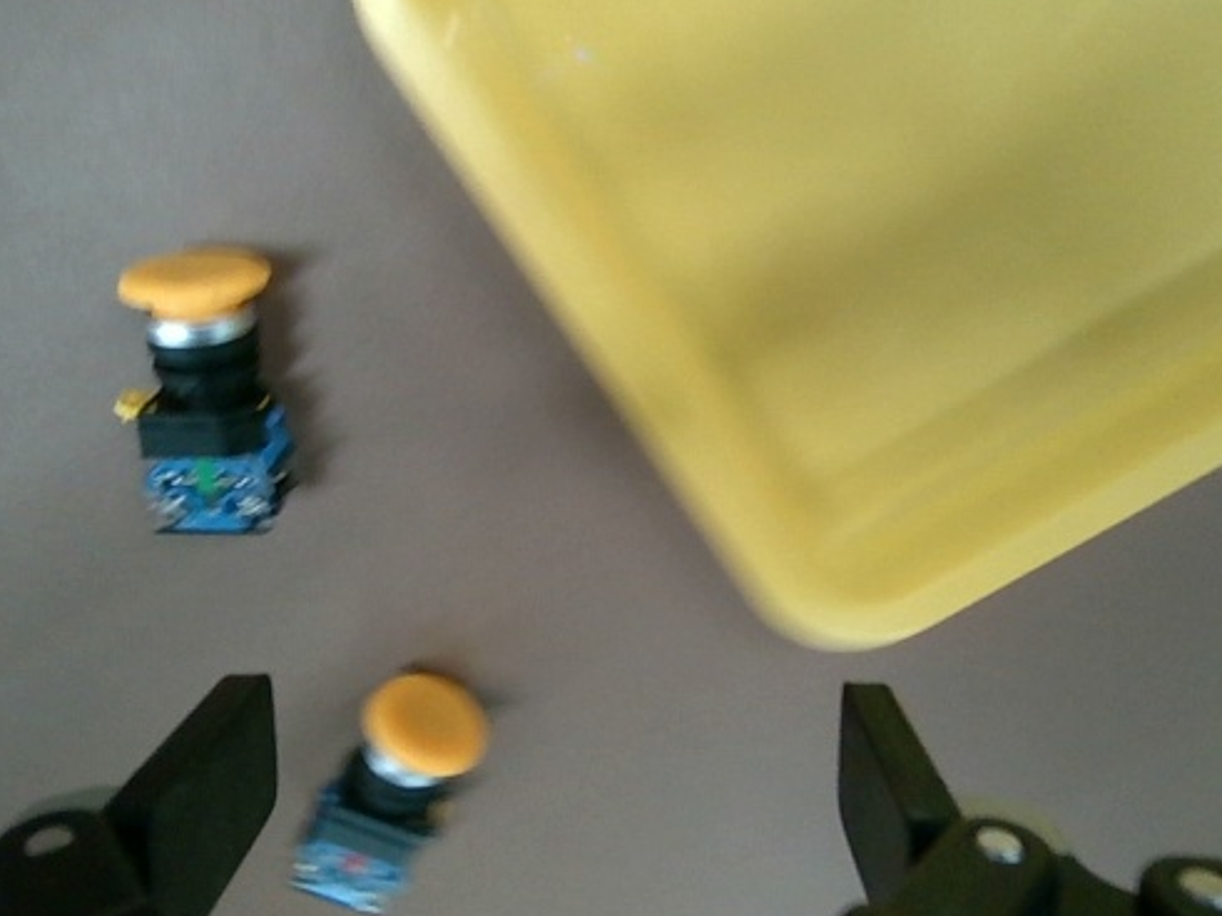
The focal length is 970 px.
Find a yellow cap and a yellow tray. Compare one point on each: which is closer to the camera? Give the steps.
Yellow cap: pixel (421, 720), depth ≈ 31.5 cm
Yellow tray: pixel (937, 118), depth ≈ 27.9 cm
Compare the depths: 27.9 < 31.5
Closer: yellow tray
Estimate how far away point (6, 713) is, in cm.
32.7
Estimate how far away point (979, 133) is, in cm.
28.0
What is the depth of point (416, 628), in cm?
32.3
